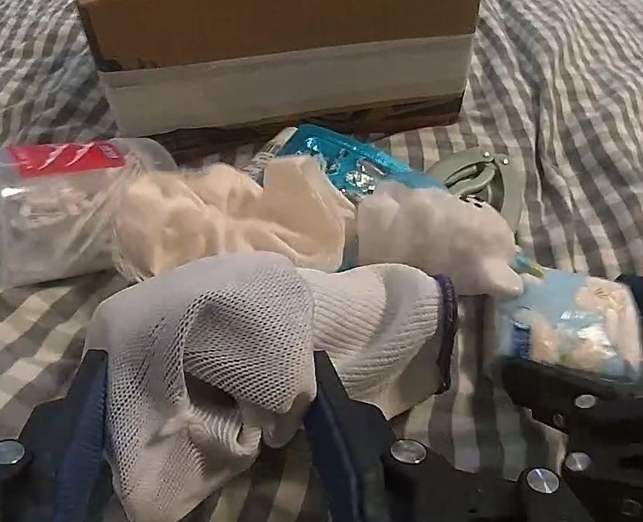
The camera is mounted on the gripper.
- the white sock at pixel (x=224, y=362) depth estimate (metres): 0.093
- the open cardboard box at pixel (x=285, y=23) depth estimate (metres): 0.208
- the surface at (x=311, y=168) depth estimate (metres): 0.163
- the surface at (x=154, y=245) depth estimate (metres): 0.138
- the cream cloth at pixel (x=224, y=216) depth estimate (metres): 0.148
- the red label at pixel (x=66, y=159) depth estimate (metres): 0.164
